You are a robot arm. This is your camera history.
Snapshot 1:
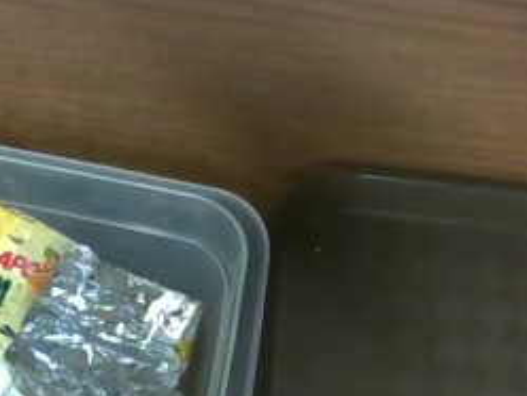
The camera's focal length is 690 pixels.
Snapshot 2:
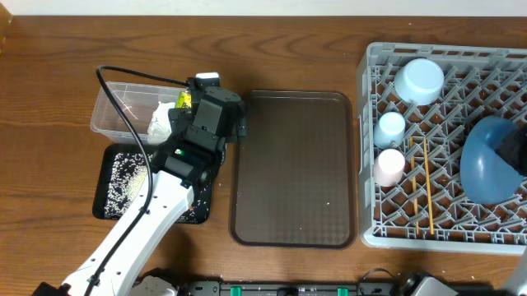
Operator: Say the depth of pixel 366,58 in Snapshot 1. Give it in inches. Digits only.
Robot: 14.9
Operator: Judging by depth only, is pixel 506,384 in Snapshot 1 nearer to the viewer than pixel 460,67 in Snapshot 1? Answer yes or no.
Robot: Yes
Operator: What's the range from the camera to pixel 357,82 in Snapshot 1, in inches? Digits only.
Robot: 14.6
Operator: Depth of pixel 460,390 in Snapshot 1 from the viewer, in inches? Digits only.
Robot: 12.1
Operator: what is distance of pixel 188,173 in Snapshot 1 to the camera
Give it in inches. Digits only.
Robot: 13.2
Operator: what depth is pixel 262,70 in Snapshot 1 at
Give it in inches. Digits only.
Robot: 14.4
